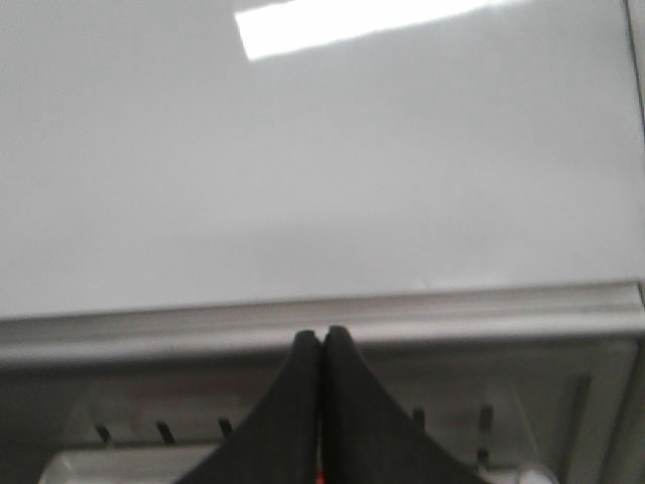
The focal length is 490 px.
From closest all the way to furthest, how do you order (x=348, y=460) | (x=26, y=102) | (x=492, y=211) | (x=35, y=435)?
(x=348, y=460) → (x=492, y=211) → (x=26, y=102) → (x=35, y=435)

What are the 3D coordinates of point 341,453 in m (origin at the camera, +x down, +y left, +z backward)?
(0.031, -0.002, -0.069)

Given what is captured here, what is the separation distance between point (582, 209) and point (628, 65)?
0.199 ft

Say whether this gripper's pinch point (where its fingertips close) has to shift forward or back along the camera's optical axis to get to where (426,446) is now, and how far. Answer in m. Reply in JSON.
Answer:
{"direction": "back", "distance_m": 0.048}

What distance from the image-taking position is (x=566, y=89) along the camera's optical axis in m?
0.199

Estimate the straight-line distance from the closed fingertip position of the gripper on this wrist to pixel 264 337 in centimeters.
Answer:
8.8

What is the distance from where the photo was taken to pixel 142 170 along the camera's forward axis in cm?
21.2

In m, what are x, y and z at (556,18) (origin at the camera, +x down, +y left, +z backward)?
(-0.085, -0.092, -0.200)

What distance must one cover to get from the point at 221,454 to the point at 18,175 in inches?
7.84

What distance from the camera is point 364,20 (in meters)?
0.207

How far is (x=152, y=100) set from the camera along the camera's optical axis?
214 mm

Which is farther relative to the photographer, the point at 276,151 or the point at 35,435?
the point at 35,435

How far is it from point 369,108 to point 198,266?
0.319 feet

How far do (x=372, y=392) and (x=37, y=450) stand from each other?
0.337 meters

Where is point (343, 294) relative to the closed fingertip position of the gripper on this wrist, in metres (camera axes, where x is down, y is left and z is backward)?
(-0.006, -0.006, -0.082)

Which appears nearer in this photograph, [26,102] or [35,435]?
[26,102]

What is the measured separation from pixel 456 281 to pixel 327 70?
10.2 cm

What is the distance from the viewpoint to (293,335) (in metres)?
0.200

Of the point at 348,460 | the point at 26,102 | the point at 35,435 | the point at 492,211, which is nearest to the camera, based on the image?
the point at 348,460

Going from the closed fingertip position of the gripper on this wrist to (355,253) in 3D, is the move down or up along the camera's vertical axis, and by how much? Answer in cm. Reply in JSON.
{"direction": "up", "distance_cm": 2.3}

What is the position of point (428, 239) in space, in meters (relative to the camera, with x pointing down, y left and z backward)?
(0.003, -0.041, -0.198)

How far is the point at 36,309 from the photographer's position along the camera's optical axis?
21.1cm

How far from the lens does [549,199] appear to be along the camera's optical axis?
19.5cm

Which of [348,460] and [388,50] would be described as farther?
[388,50]

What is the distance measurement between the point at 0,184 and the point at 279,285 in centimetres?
13.2

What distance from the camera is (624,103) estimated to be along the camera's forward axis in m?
0.196

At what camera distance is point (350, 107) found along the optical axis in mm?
206
